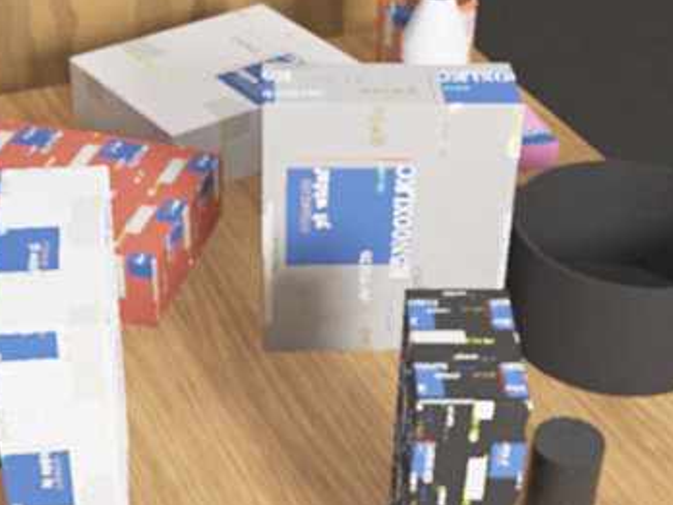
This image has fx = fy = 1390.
Q: please estimate depth for the box near (455, 461)
Reply in plain English.
A: Roughly 70.9 centimeters.
Q: Can you estimate how far the spot at (153, 235) is from the pot near (654, 250)? Reply in plain English.
A: Somewhere around 38.7 centimeters.
Q: From the camera's point of view, is the cylinder near (563, 478) or the pot near (654, 250) farther away? Reply in plain English.
A: I'd go with the pot.
Q: How far back from the lens is the spot at (606, 329)? Reply in plain English.
A: I'd estimate 93.5 centimeters.
Q: How far does the spot at (262, 59) lie from the point of view of this shot? Reply in plain English.
A: Estimated at 123.8 centimeters.
Q: Can you estimate how far the spot at (262, 59) is from the box near (455, 461)? Reply in plain English.
A: That's roughly 61.1 centimeters.
Q: How far into the scene is the spot at (184, 190), counting from the camera? Reply in plain English.
A: I'd say 106.3 centimeters.
Q: Depth estimate for the spot at (573, 490), please. Reply in plain English.
A: 82.4 centimeters or so.
